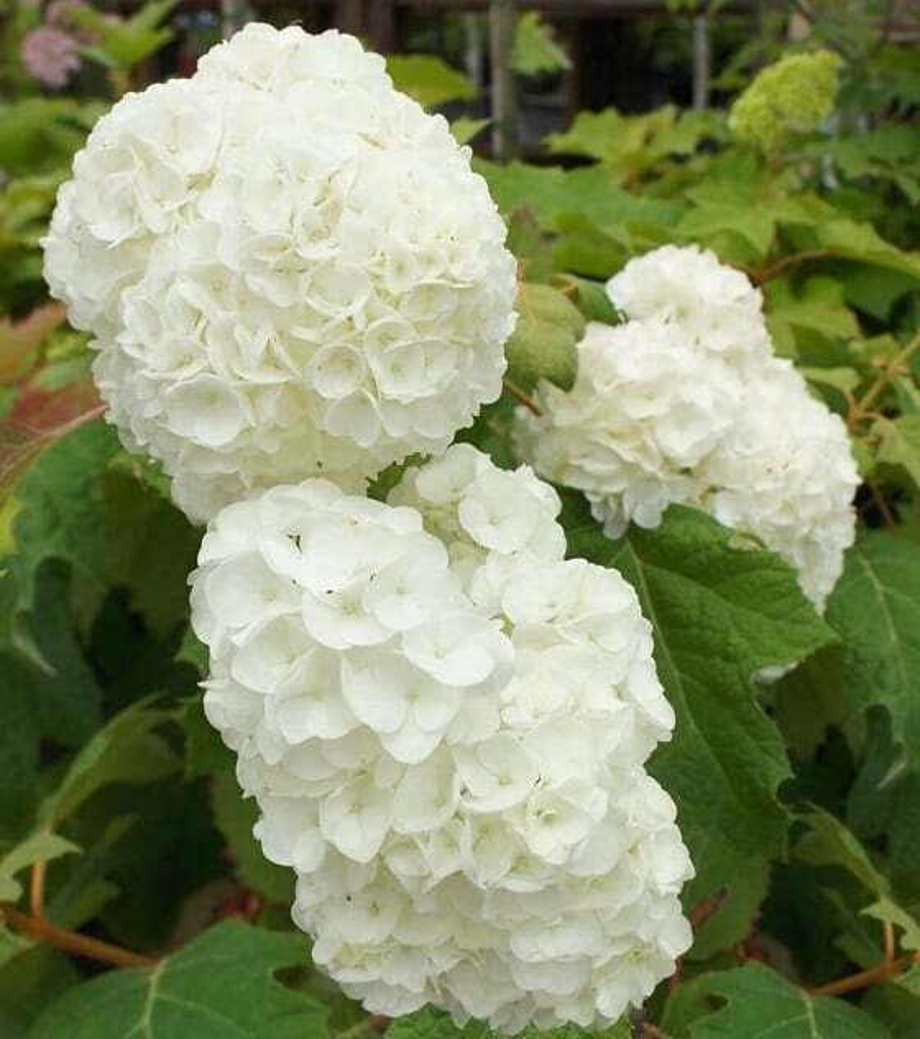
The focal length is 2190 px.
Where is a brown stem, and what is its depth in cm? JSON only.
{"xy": [866, 977], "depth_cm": 90.2}
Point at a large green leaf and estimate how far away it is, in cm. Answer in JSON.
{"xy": [715, 676], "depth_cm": 85.8}
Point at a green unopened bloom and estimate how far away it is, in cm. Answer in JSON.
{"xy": [787, 99], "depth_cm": 118.9}
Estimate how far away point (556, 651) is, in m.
0.704
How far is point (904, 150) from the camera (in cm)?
127.8
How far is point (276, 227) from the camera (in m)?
0.727
